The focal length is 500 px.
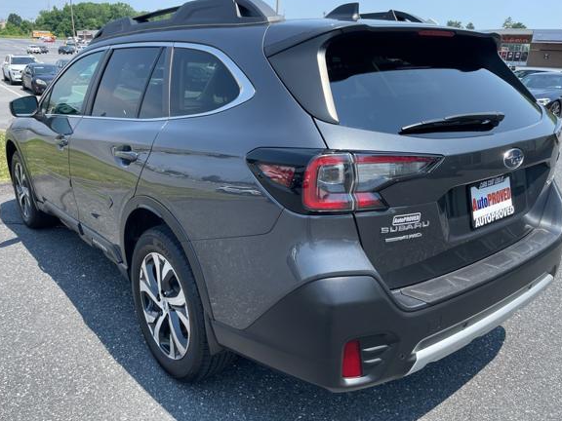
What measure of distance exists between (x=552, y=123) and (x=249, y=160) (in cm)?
181

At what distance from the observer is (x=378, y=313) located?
1.88m

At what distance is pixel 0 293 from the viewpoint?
3783mm

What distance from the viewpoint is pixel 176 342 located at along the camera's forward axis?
2664mm

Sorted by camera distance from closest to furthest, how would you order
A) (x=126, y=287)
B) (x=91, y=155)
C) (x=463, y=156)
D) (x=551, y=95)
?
(x=463, y=156), (x=91, y=155), (x=126, y=287), (x=551, y=95)

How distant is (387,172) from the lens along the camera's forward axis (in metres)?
1.90

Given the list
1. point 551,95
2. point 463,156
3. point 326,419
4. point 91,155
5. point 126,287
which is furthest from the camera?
point 551,95

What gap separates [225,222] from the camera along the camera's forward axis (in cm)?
215

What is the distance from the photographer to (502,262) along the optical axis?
2.36 meters

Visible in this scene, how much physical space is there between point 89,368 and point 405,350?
1866 millimetres

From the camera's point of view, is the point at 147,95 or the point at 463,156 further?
the point at 147,95

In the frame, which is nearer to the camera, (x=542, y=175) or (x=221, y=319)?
(x=221, y=319)

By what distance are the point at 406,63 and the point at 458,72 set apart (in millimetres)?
363

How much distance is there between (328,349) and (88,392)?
1522 millimetres

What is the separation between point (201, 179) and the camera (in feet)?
7.47

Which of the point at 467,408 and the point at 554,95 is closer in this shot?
the point at 467,408

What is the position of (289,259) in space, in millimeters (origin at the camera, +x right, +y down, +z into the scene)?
(31, 186, 1890)

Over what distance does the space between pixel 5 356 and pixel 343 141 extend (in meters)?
2.49

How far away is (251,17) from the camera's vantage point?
250 centimetres

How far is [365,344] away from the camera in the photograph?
6.28 feet

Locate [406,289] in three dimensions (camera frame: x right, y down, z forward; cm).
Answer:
(51, 32, 203)

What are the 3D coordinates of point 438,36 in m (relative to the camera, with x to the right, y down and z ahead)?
(0.76, -0.84, 2.42)

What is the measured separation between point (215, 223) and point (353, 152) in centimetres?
72
